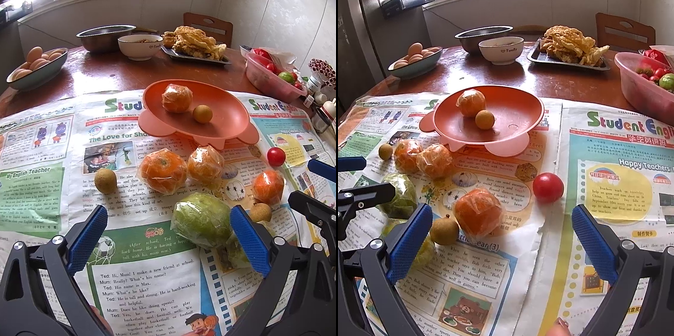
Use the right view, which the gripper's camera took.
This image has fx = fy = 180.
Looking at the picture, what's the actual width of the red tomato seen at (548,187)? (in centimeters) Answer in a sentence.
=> In reality, the red tomato seen at (548,187) is 2.8 cm wide.
